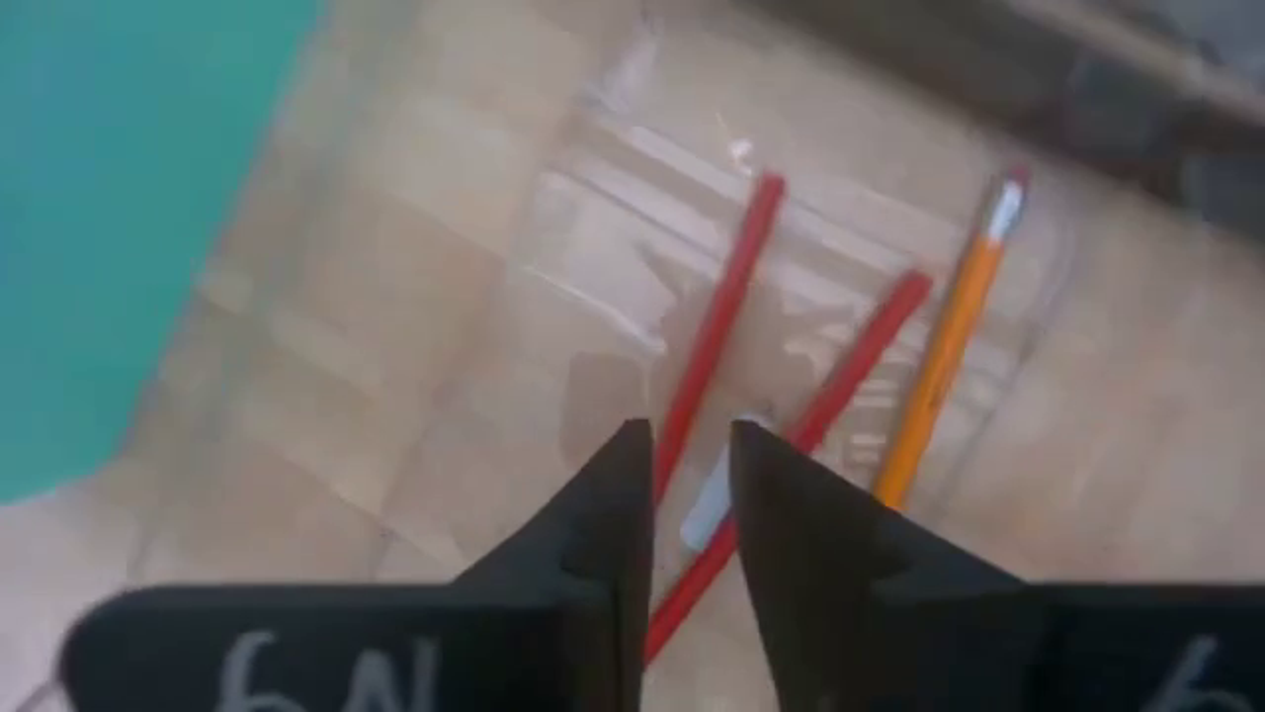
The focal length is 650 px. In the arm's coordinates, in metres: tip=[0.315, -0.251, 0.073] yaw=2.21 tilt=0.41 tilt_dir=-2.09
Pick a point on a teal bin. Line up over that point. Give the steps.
Teal bin: at (143, 80)
Where the gripper would land: (714, 428)
Error right in the picture ≈ -0.140 m
Error up in the picture ≈ 0.089 m
Picture right, in the arm's axes = (cos(yaw), sin(yaw)) = (cos(2.21), sin(2.21)) = (-0.597, 0.803)
Picture up, in the arm's axes = (-sin(yaw), cos(yaw)) = (-0.803, -0.597)
Move = error right * picture right + error up * picture up = -0.140 * (-0.597, 0.803) + 0.089 * (-0.803, -0.597) = (0.012, -0.166) m
New position = tip + move = (0.315, -0.251) + (0.012, -0.166) = (0.327, -0.417) m
Distance to move = sqrt(0.012^2 + (-0.166)^2) = 0.166 m
Lined up before the move (within 0.02 m)? 0.166 >= 0.02, so no
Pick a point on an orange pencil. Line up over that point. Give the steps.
Orange pencil: at (963, 305)
Where the gripper would land: (714, 428)
Error right in the picture ≈ 0.064 m
Error up in the picture ≈ 0.034 m
Picture right, in the arm's axes = (cos(yaw), sin(yaw)) = (cos(2.21), sin(2.21)) = (-0.597, 0.803)
Picture up, in the arm's axes = (-sin(yaw), cos(yaw)) = (-0.803, -0.597)
Move = error right * picture right + error up * picture up = 0.064 * (-0.597, 0.803) + 0.034 * (-0.803, -0.597) = (-0.066, 0.031) m
New position = tip + move = (0.315, -0.251) + (-0.066, 0.031) = (0.249, -0.220) m
Distance to move = sqrt((-0.066)^2 + 0.031^2) = 0.073 m
Lined up before the move (within 0.02 m)? 0.073 >= 0.02, so no
